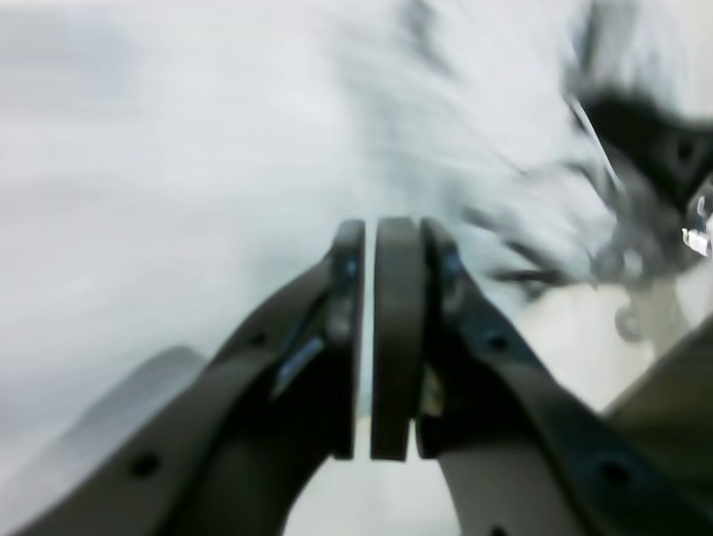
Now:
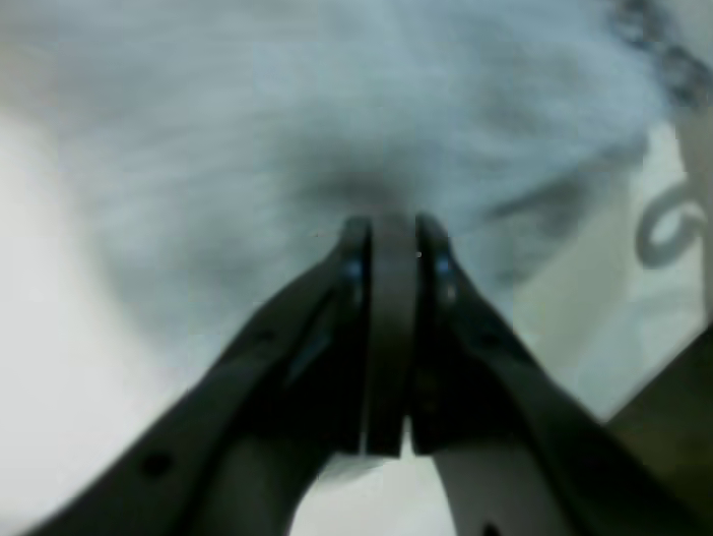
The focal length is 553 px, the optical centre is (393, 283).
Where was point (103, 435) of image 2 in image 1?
[147, 393]
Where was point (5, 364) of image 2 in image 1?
[83, 310]
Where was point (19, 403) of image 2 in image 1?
[85, 347]
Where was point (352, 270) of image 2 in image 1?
on the gripper
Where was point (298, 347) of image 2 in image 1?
on the gripper
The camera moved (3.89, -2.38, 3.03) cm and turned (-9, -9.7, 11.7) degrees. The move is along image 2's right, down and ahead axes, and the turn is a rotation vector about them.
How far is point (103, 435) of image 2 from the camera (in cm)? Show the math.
Same point in image 1: (147, 393)
Lens distortion: small
Without the rotation = (147, 393) rotated by (9, 9.7, -11.7) degrees = (272, 336)
Parallax in x = 272 − 103 = 169 px
Pixels from centre = 272 − 393 = -121 px
Depth = (focal length × move right − pixels from centre × move ahead) ÷ parallax = (553 × 3.89 − (-121) × 3.03) ÷ 169 = (2151.17 − (-366.63)) ÷ 169 = 2517.8 ÷ 169 = 14.9 cm
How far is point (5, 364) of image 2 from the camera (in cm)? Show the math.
Same point in image 1: (83, 310)
Lens distortion: small
Without the rotation = (83, 310) rotated by (9, 9.7, -11.7) degrees = (199, 273)
Parallax in x = 199 − 5 = 194 px
Pixels from centre = 199 − 393 = -194 px
Depth = (focal length × move right − pixels from centre × move ahead) ÷ parallax = (553 × 3.89 − (-194) × 3.03) ÷ 194 = (2151.17 − (-587.82)) ÷ 194 = 2738.99 ÷ 194 = 14.1 cm
